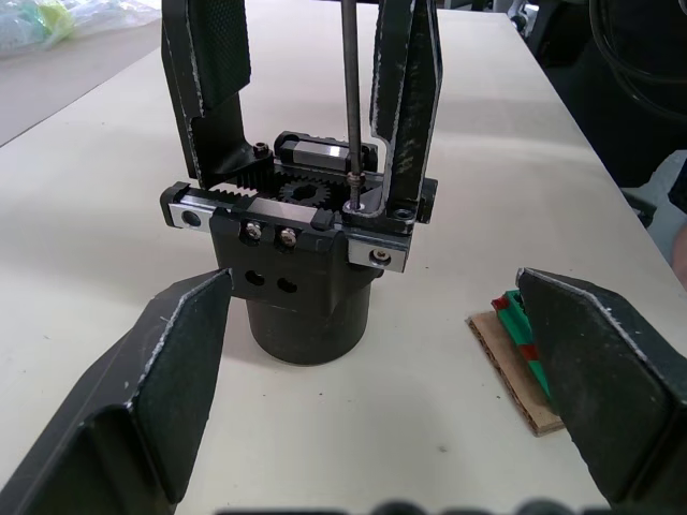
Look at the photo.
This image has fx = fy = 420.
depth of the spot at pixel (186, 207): 0.13 m
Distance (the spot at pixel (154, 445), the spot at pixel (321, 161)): 0.10 m
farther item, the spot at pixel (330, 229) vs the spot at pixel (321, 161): the spot at pixel (321, 161)
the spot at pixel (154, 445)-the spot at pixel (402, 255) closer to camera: the spot at pixel (154, 445)
